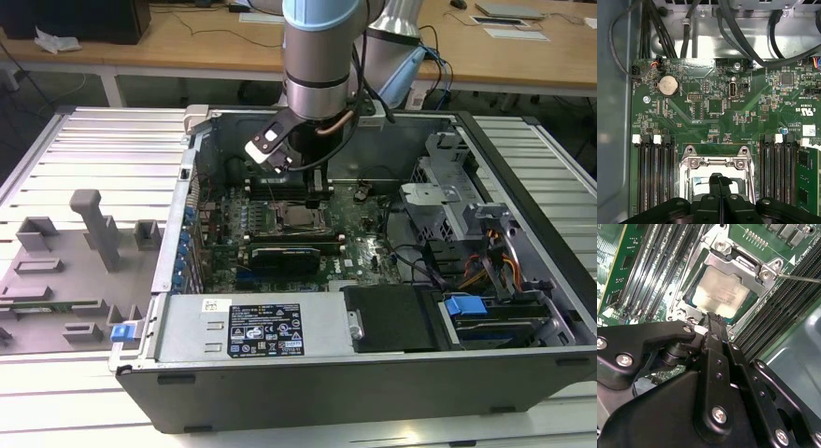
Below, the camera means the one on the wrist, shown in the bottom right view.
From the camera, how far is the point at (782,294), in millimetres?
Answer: 174 mm
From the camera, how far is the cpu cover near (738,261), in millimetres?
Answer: 144 mm
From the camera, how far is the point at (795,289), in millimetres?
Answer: 170 mm
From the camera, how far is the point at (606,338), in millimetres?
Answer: 71 mm
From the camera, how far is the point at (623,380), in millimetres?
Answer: 64 mm
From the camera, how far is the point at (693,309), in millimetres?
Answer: 174 mm
